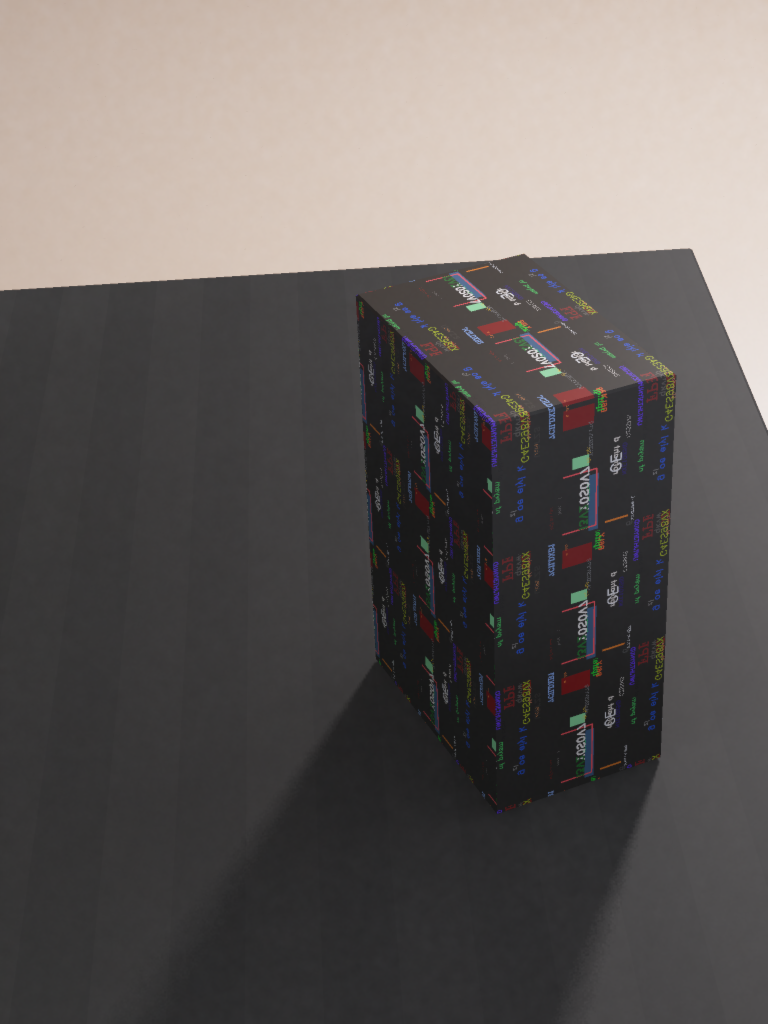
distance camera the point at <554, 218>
The depth is 2.563 m.
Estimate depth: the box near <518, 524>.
I'd estimate 0.651 m.
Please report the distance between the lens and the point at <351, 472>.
Its depth is about 0.911 m.
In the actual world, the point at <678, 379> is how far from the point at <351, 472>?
Somewhere around 0.173 m.
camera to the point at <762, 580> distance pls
Around 0.827 m.
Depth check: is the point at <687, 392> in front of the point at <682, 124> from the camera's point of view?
Yes
